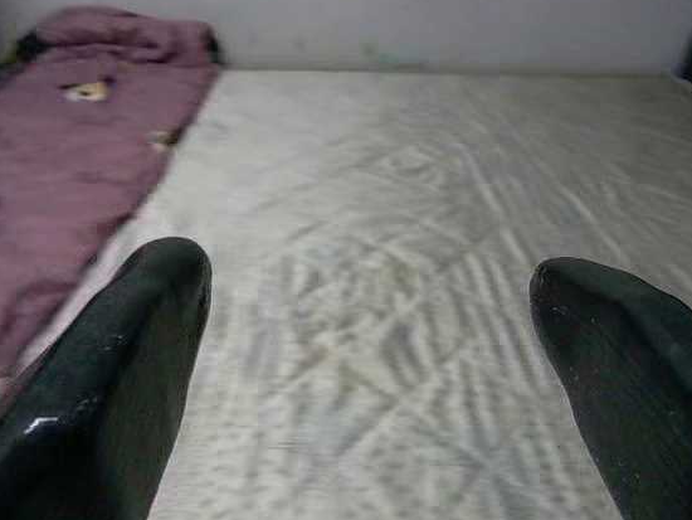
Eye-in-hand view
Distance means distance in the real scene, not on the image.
- Report the point-to-point distance between point <97, 151> and point <378, 503>.
- I get 73.0 centimetres.
- How far from the camera would you say point <378, 503> is?
- About 43.6 centimetres from the camera.
- Judge whether point <627, 372> lies more than 12 centimetres away from the camera. Answer yes or no.
- No.
- Does the gap between the lens and point <97, 151> exceed 100 centimetres? Answer yes or no.
- No.
- depth check: point <191, 317> vs point <233, 164>, which is farther
- It's point <233, 164>.
